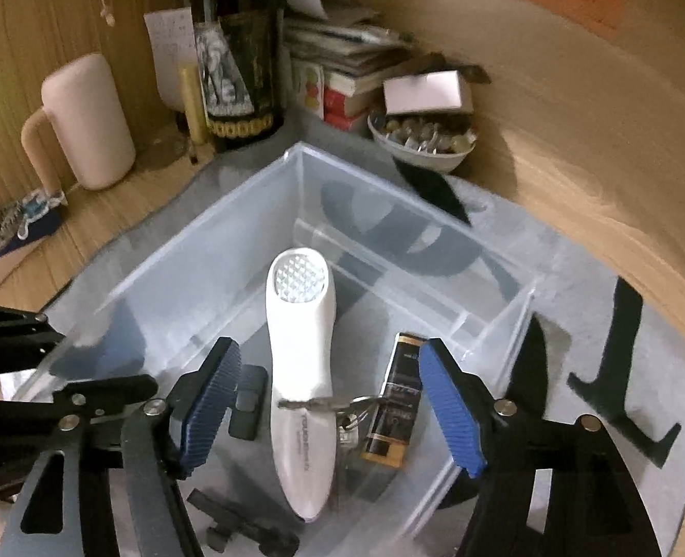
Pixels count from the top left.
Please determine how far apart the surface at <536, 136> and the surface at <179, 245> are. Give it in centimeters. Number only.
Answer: 32.9
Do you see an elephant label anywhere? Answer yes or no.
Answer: No
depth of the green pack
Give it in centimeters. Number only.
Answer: Not in frame
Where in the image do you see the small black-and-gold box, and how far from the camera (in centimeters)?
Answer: <396, 408>, 16.1 cm
